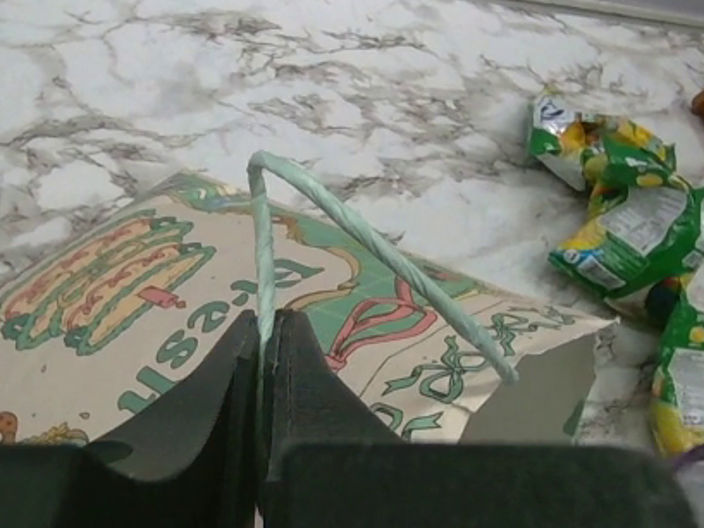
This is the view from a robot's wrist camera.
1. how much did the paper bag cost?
can't tell from the photo
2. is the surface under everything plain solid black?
no, it's white with grey-brown marbling
3. Give the depth of point column 422, row 169 relative to the camera. I need it in cm. Format: JSON
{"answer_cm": 57.3}
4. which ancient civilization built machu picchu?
the inca built it in the 15th century.
5. What's the depth of the table at column 4, row 61 in this frame (cm)? Format: JSON
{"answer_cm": 48.6}
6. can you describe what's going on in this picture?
a dark gripper is reaching over a printed paper bag with a twisted paper handle, lying on a marble-patterned surface. the bag has drawings of food and ribbon bows on it. off to the right there are some shiny green and yellow packets.
